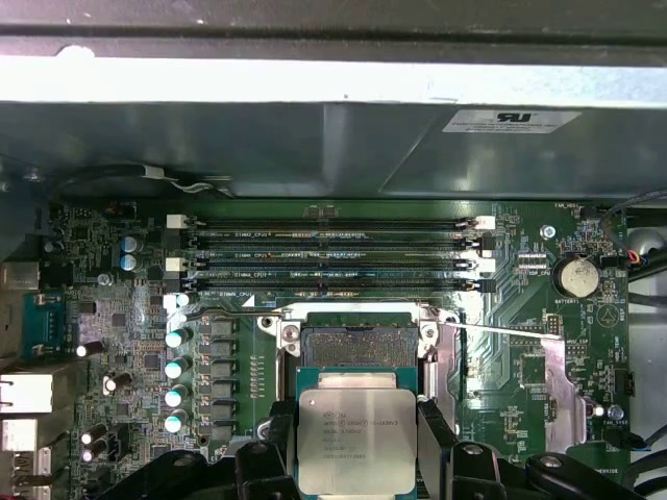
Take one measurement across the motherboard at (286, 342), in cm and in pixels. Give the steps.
Physical size ≈ 30.4 cm
Opposite edges: (22, 353), (626, 330)
Size in the image = √((626 - 22)² + (353 - 330)²) = 604 px
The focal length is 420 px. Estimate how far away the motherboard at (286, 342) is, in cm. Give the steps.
Distance from the camera = focal length · physical size / size in the image = 420 · 30.4 / 604 = 21.1 cm
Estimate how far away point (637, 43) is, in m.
0.064
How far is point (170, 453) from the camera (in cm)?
10.6
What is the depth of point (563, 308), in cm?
21.6
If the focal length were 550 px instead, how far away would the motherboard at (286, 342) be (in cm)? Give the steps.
Distance from the camera = focal length · physical size / size in the image = 550 · 30.4 / 604 = 27.7 cm
